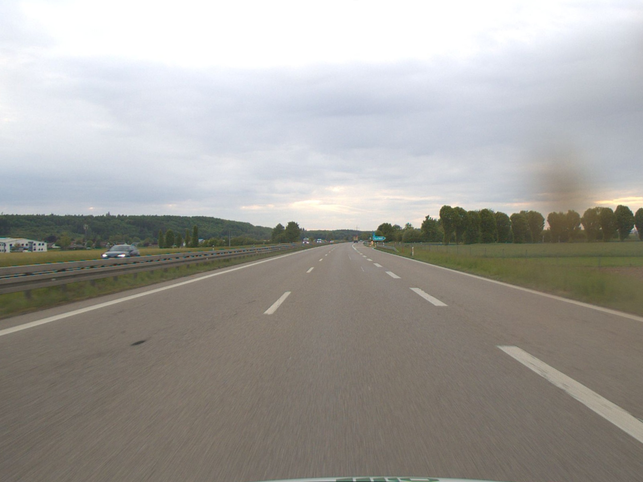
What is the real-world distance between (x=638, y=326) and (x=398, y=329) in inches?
176

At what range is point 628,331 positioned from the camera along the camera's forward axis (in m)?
10.9

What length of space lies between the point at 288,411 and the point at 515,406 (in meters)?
2.12

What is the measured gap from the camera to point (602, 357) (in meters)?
8.47

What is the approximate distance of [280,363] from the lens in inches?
318

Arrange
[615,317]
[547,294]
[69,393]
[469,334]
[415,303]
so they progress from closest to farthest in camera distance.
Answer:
[69,393] → [469,334] → [615,317] → [415,303] → [547,294]

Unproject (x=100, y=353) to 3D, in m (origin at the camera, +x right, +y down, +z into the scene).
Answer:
(-2.99, 1.45, 8.94)

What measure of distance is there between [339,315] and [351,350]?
4.40 m

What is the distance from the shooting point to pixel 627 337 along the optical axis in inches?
405

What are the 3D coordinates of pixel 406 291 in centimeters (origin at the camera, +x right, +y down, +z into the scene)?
(259, 147, 1964)

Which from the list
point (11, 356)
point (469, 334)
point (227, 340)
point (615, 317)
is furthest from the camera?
point (615, 317)

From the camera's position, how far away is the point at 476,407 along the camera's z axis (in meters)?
5.98

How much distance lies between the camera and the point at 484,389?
6.76 m

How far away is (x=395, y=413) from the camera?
5.81m

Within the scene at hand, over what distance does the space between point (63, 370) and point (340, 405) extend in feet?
11.8

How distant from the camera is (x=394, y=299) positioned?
17063 mm

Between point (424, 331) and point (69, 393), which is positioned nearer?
point (69, 393)

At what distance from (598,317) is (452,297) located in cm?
522

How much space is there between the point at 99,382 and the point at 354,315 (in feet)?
23.1

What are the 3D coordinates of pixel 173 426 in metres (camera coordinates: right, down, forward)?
(-1.23, 1.47, 5.48)

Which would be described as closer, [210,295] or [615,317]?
[615,317]

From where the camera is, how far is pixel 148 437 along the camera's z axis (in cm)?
512

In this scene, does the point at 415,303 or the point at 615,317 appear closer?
the point at 615,317
